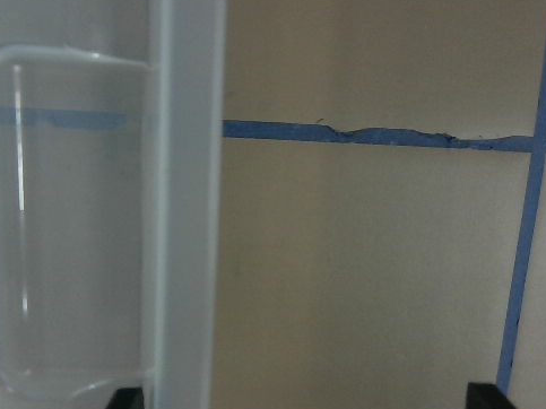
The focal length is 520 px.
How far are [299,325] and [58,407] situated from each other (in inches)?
6.31

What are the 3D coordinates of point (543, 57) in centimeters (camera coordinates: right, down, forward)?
(16.7, -9.1, 32.3)

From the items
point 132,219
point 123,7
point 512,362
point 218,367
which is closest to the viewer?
point 123,7

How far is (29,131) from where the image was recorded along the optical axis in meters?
0.295

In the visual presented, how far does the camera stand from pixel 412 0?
0.307m

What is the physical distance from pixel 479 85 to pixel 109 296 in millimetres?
262

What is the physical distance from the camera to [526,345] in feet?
1.184

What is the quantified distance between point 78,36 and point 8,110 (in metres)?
0.057

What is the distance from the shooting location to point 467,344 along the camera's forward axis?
355 mm

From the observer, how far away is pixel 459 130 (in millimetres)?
326

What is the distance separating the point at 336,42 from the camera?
307 mm

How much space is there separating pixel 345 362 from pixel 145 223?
0.159 meters

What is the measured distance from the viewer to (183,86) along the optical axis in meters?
0.301

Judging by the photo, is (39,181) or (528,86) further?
(528,86)

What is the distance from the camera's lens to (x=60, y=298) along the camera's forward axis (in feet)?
1.033

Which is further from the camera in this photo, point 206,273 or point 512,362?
point 512,362

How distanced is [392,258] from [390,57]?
4.93 inches

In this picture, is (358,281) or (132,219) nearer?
(132,219)

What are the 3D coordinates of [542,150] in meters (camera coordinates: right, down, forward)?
(0.172, -0.034, 0.335)

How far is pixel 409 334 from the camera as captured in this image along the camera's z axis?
1.143 ft

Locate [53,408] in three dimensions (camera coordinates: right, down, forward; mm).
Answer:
(-138, 129, 327)

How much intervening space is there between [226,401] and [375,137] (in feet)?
0.641

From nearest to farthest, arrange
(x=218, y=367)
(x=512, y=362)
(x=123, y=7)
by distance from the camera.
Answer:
(x=123, y=7) < (x=218, y=367) < (x=512, y=362)
